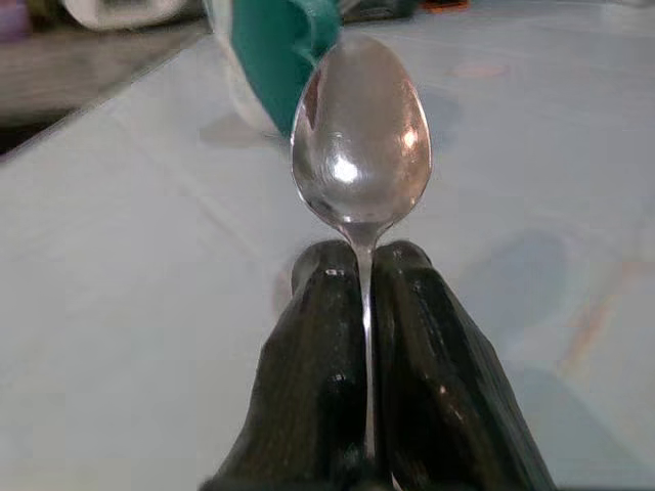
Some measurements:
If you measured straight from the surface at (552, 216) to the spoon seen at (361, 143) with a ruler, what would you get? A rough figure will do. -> 11 centimeters
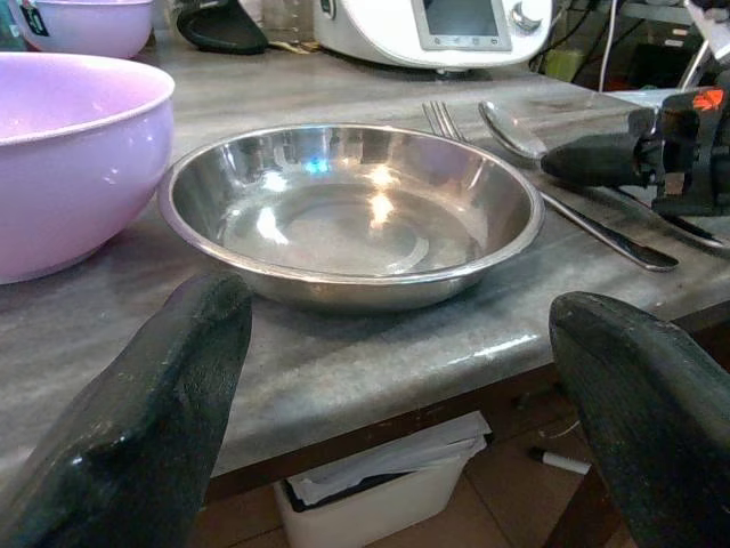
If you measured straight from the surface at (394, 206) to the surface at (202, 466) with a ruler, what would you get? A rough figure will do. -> 18 centimeters
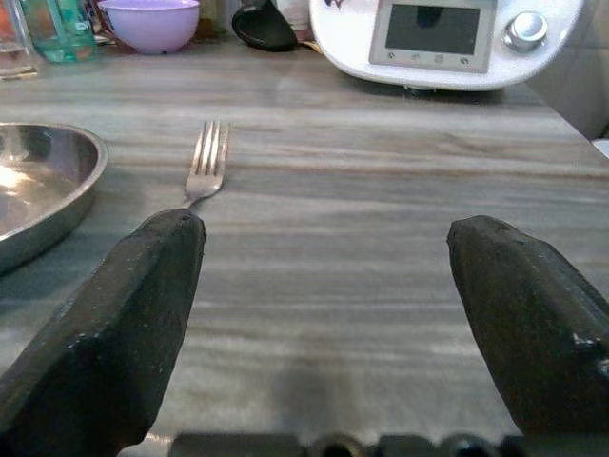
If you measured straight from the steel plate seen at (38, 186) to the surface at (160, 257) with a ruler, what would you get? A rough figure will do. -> 20 centimeters
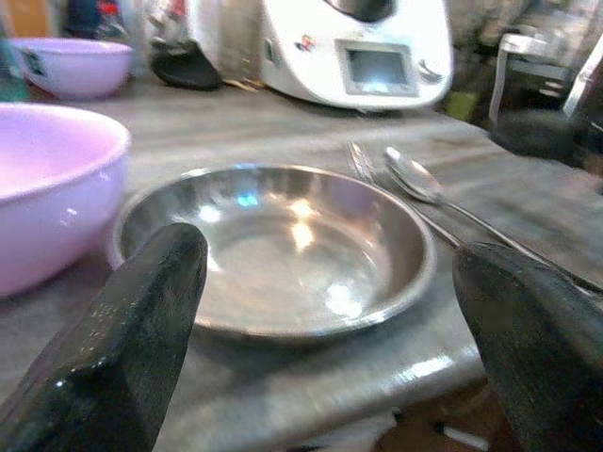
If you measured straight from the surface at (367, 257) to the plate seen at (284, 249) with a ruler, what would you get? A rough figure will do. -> 5 centimeters
